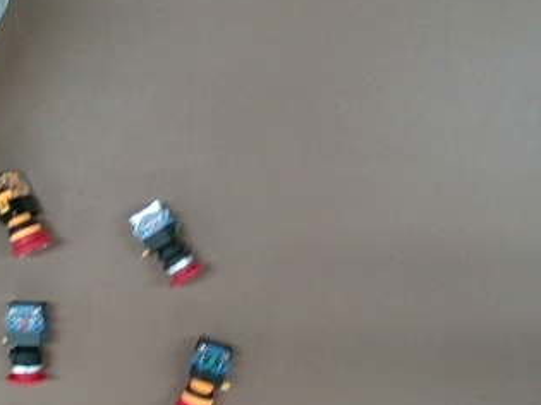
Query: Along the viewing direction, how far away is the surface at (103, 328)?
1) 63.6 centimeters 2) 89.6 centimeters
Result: 1
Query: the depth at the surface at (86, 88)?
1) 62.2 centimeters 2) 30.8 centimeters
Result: 1
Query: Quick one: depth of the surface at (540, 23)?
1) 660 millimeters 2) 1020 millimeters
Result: 1
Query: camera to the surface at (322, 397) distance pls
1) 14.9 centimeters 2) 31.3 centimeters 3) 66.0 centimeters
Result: 3
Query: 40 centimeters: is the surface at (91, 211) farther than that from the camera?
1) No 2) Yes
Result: 2
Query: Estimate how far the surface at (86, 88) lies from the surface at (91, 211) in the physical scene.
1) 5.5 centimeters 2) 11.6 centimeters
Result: 2
